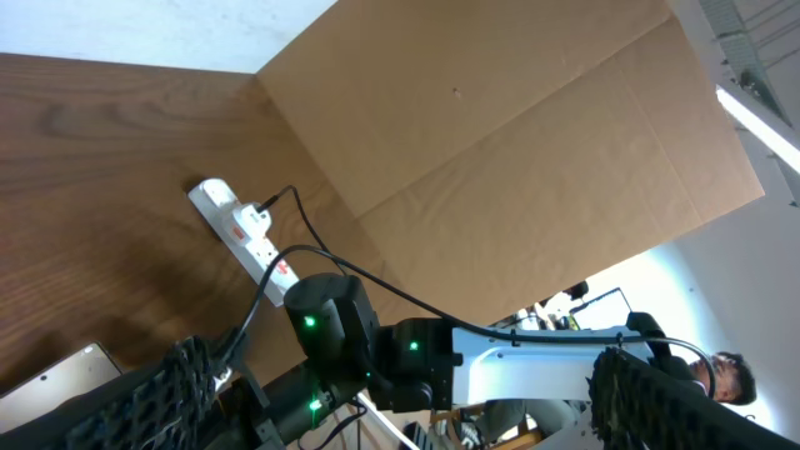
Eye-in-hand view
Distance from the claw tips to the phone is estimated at 33.6 cm.
